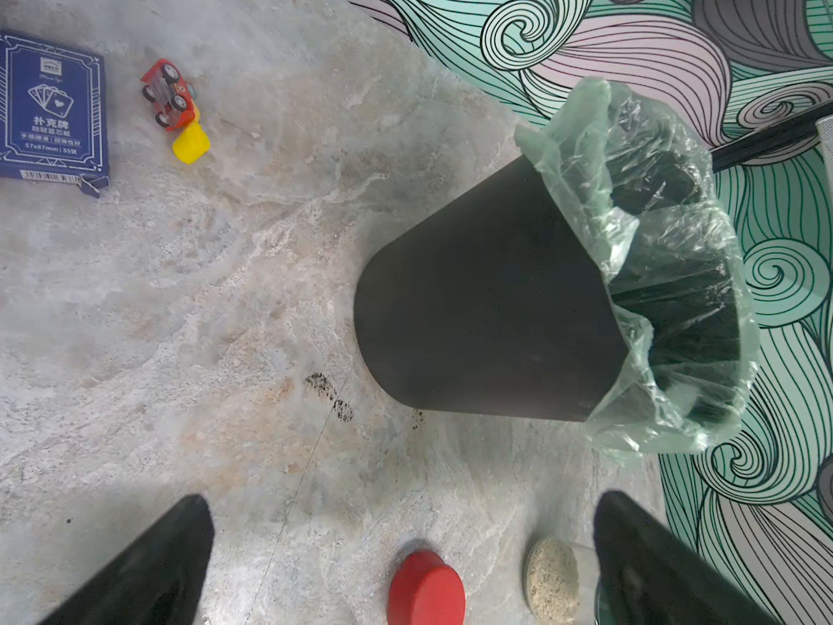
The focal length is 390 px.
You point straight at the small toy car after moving 7.2in to the left and 3.0in up.
